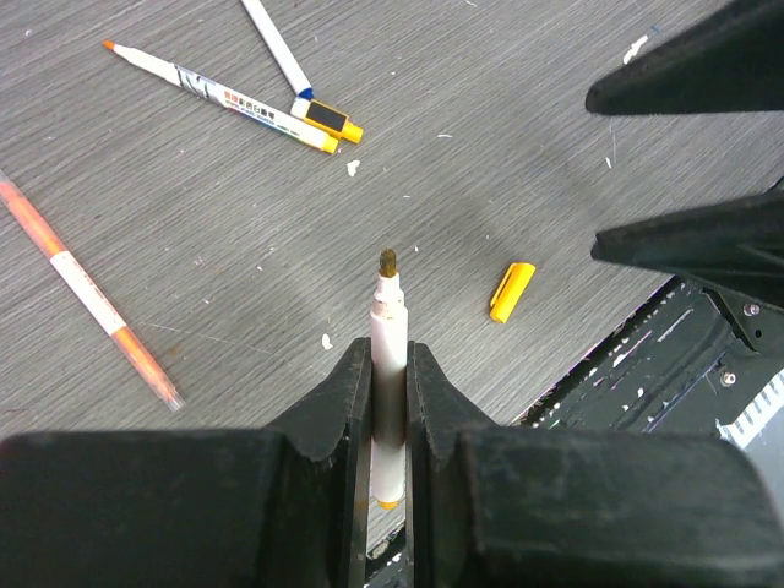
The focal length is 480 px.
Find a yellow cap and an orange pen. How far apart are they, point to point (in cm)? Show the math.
Yellow cap: at (518, 276), depth ≈ 30.5 cm
Orange pen: at (37, 227), depth ≈ 24.2 cm
Offset across the image ≈ 26.2 cm
Depth offset = 30.5 − 24.2 = 6.3 cm
Straight-line distance = √(offset across the image² + depth offset²) = √(26.2² + 6.3²) = 26.9 cm
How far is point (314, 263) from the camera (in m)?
0.284
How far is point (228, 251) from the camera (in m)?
0.272
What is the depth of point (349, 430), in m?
0.084
